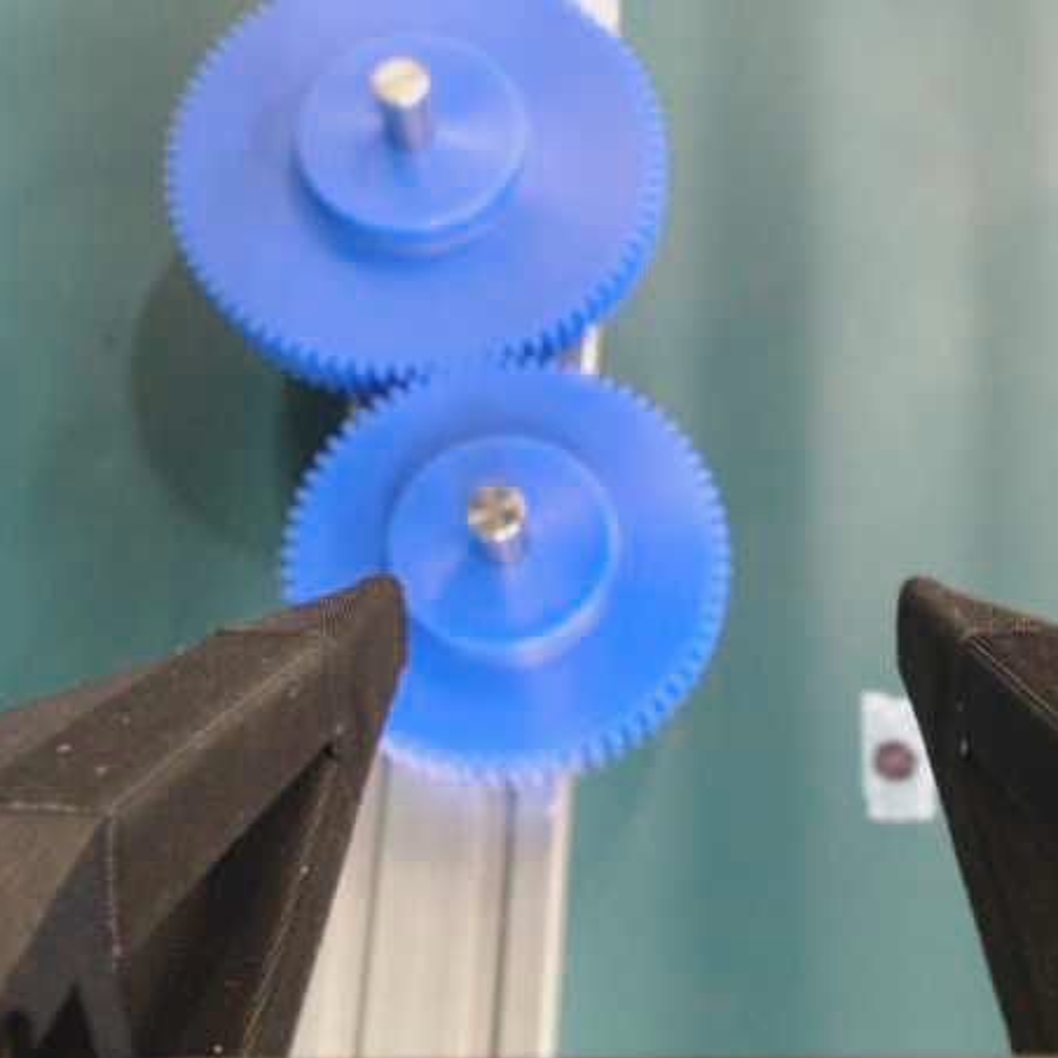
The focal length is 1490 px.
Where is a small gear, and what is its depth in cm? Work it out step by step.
Pixel: (415, 188)
Edges: (169, 196), (663, 196)
Size in pixels = 663 − 169 = 494 px
Real size ≈ 11.9 cm
Distance = focal length × real size / size in pixels = 1490 × 11.9 / 494 = 35.9 cm
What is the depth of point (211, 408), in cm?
40.1
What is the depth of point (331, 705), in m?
0.138
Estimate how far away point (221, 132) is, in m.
0.360
